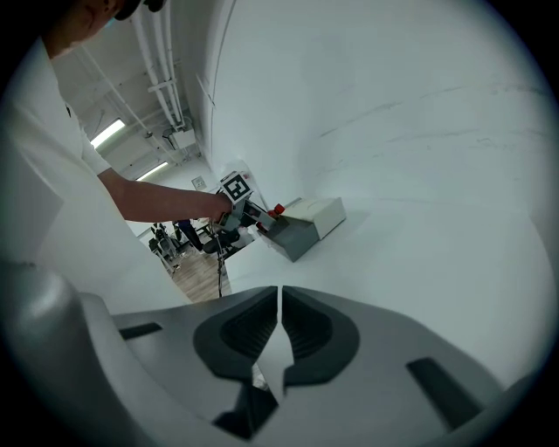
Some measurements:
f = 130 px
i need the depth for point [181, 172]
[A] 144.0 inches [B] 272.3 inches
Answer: A
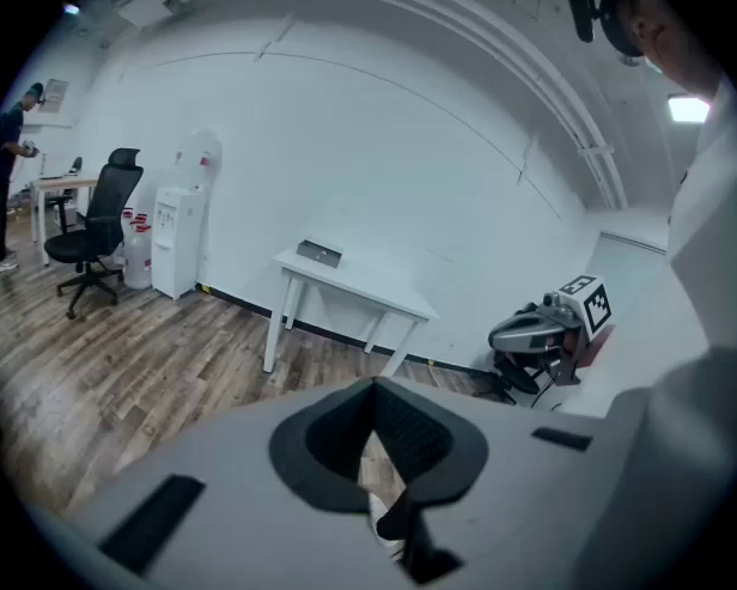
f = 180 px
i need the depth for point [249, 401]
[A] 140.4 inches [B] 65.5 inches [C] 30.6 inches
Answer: C
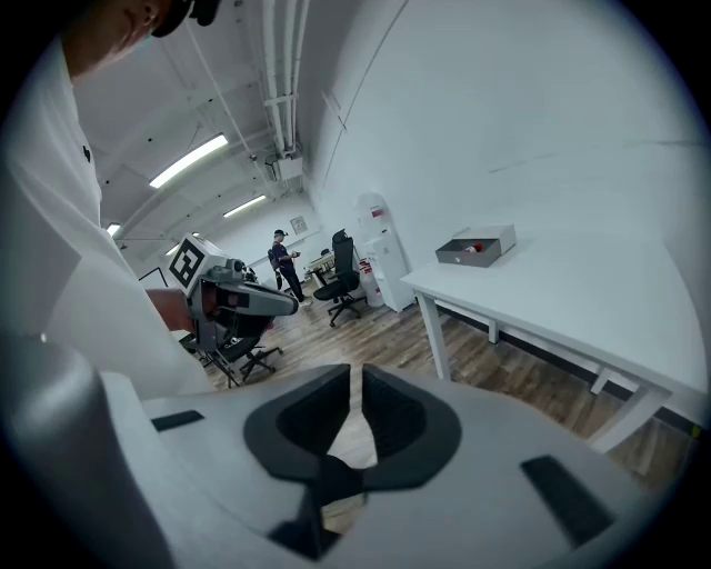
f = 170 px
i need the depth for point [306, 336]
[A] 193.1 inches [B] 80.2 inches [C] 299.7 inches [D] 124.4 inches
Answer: B
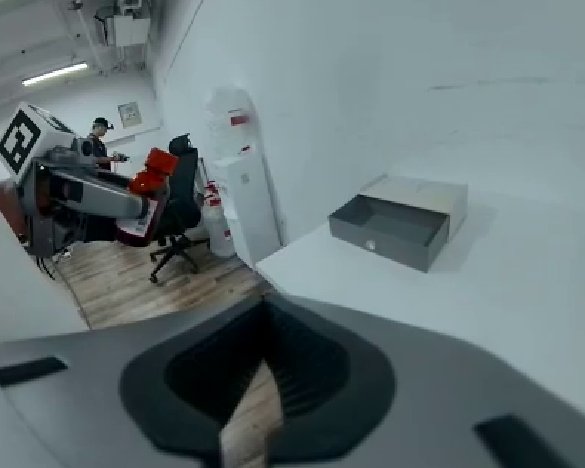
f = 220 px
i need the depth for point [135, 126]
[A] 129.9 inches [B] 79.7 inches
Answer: A
